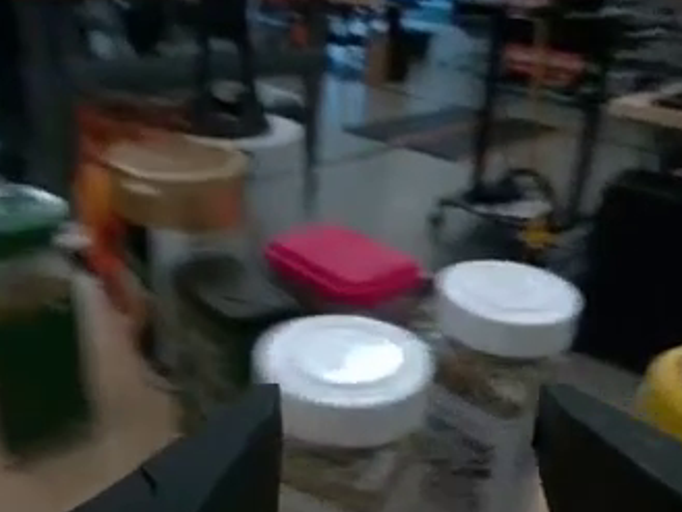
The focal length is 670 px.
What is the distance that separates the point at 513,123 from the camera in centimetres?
423.1

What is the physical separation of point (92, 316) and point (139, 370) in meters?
0.071

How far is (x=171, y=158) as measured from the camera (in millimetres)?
330

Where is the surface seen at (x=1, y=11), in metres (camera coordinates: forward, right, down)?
(2.161, -1.073, -0.769)

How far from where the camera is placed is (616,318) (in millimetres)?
2093

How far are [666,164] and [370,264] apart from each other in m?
2.305

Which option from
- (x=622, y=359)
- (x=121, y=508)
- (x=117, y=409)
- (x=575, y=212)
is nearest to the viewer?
(x=121, y=508)

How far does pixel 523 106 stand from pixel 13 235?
418.8 centimetres

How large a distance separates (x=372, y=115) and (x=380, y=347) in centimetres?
493.7

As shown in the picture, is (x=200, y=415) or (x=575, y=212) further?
(x=575, y=212)

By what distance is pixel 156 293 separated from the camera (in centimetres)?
31.2

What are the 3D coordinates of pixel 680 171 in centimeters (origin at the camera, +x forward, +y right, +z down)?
(221.1, 111.6, -27.7)

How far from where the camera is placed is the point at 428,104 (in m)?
5.101

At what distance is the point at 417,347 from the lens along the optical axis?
0.620 ft

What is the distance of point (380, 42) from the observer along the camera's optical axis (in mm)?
4902

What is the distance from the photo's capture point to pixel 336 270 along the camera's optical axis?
29.9 centimetres

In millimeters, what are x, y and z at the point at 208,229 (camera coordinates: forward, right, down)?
(306, -60, -12)

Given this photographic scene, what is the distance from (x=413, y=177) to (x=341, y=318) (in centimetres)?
361.5

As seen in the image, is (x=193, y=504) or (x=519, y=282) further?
(x=519, y=282)

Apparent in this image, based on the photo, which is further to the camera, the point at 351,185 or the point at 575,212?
the point at 351,185

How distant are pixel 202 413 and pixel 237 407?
20.7 cm

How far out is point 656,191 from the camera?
1973mm

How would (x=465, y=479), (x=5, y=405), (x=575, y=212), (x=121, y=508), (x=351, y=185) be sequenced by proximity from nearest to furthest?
(x=121, y=508), (x=465, y=479), (x=5, y=405), (x=575, y=212), (x=351, y=185)
